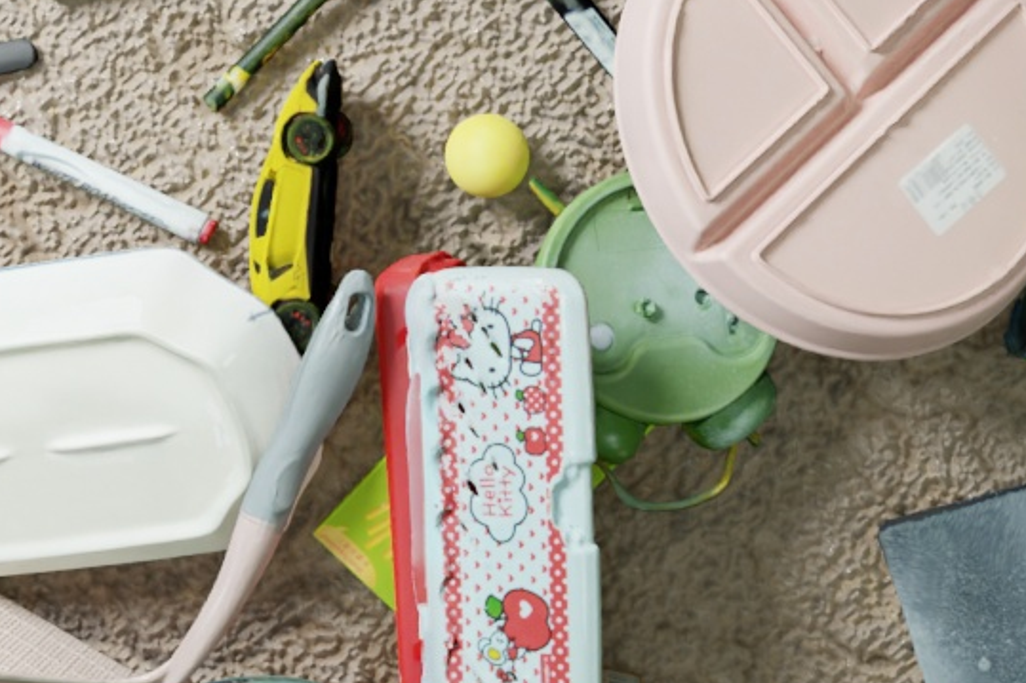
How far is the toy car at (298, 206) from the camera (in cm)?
82.5
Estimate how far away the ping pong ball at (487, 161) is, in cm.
83.3
